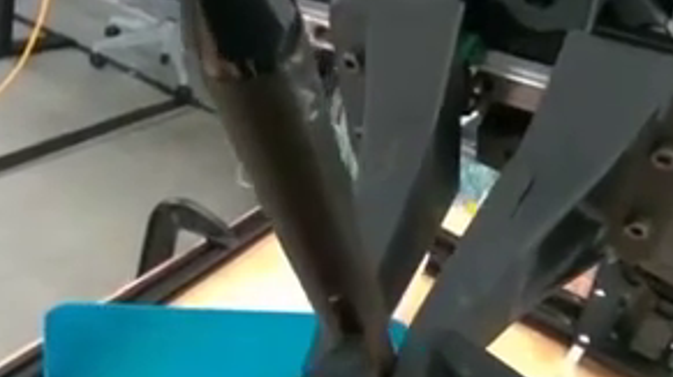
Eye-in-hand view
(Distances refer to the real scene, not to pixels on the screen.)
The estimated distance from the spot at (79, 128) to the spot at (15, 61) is 1.8 ft.
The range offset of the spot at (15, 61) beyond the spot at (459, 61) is 9.0 ft.
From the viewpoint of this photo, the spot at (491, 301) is 0.4 ft away.
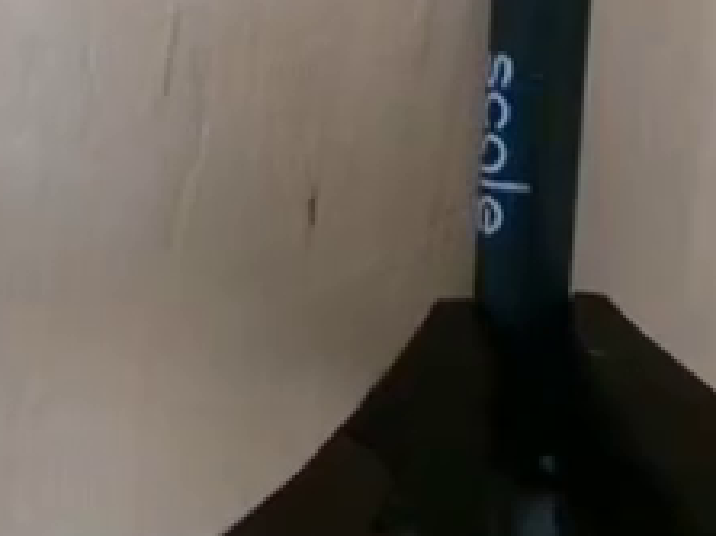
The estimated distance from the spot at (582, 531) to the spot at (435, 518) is 0.1 ft.
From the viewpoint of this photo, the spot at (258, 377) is 0.4 ft away.
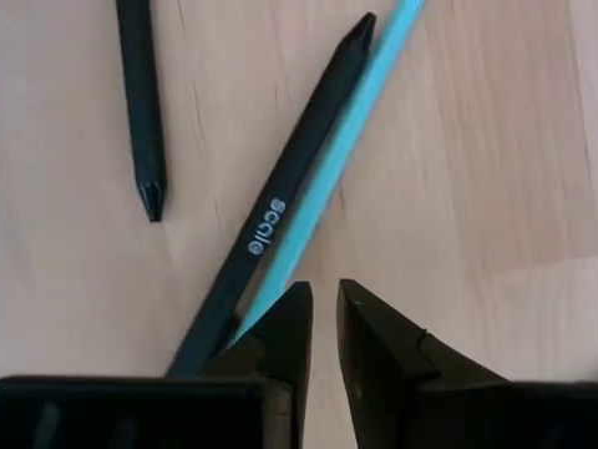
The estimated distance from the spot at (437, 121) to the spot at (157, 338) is 0.4 ft.
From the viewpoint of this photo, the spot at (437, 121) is 0.4 ft away.
